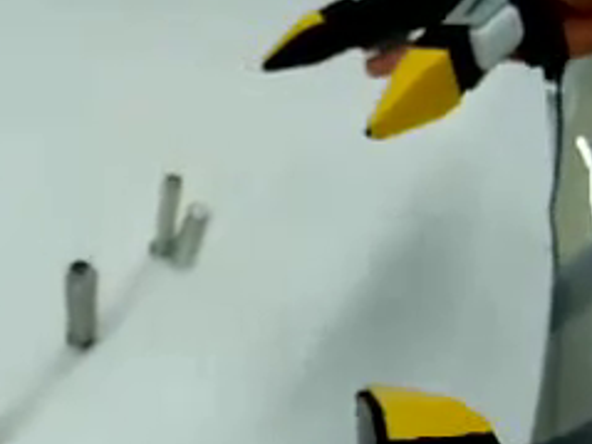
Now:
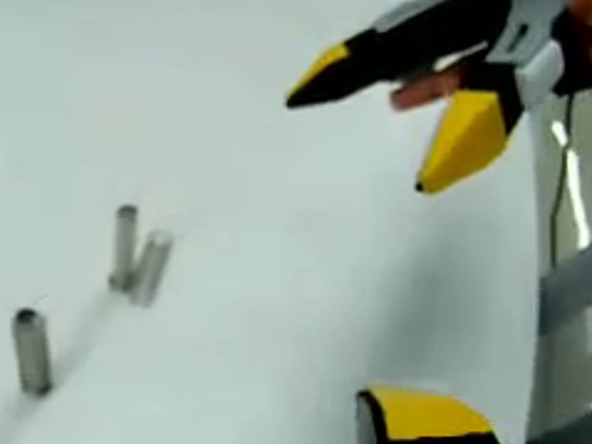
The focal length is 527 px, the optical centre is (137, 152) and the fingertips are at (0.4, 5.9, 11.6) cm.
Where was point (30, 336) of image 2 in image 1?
[81, 288]
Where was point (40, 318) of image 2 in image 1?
[92, 271]
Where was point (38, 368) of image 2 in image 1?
[84, 322]
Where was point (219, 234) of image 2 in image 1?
[253, 209]
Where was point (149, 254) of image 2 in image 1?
[188, 225]
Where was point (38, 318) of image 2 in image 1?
[90, 271]
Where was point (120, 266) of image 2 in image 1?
[161, 233]
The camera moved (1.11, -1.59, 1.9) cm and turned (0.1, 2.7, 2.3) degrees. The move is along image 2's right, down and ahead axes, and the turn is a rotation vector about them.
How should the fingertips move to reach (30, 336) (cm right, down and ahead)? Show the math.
Same point in image 1: (81, 288)
Lens distortion: too large to triangulate
Estimated depth ≈ 21.2 cm
Right of the camera ≈ -4.5 cm
Down from the camera ≈ 7.9 cm
Offset = (right, down, depth) - fingertips = (-4.5, 7.9, 21.2) - (0.4, 5.9, 11.6) = (-4.9, 2.0, 9.6) cm
If I closed now, would that point be between the fingertips? no
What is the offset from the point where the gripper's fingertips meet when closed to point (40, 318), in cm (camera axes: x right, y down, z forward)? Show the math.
Same point in image 1: (92, 271)
Lens distortion: too large to triangulate
Estimated depth ≈ 21.4 cm
Right of the camera ≈ -4.1 cm
Down from the camera ≈ 7.1 cm
Offset = (right, down, depth) - fingertips = (-4.1, 7.1, 21.4) - (0.4, 5.9, 11.6) = (-4.5, 1.2, 9.8) cm
If I closed now, would that point be between the fingertips? no
